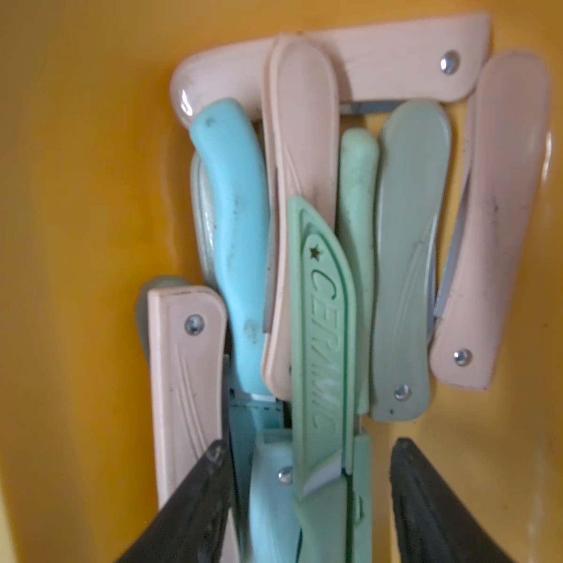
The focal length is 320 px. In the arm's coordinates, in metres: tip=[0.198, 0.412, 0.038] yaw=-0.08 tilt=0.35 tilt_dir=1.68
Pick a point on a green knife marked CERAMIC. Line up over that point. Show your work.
Green knife marked CERAMIC: pixel (323, 341)
Spot straight below the gripper: (305, 454)
Error right in the image ≈ 0.005 m
Error up in the image ≈ 0.034 m
Image right, in the arm's axes = (cos(yaw), sin(yaw)) = (cos(-0.08), sin(-0.08)) = (0.997, -0.080)
Image up, in the arm's axes = (-sin(yaw), cos(yaw)) = (0.080, 0.997)
Move = error right × image right + error up × image up = 0.005 × (0.997, -0.080) + 0.034 × (0.080, 0.997) = (0.008, 0.033) m
Target = tip + move = (0.198, 0.412) + (0.008, 0.033) = (0.206, 0.445) m
Distance to move = √(0.008² + 0.033²) = 0.034 m
Lined up before the move (within 0.02 m)? 0.034 ≥ 0.02, so no
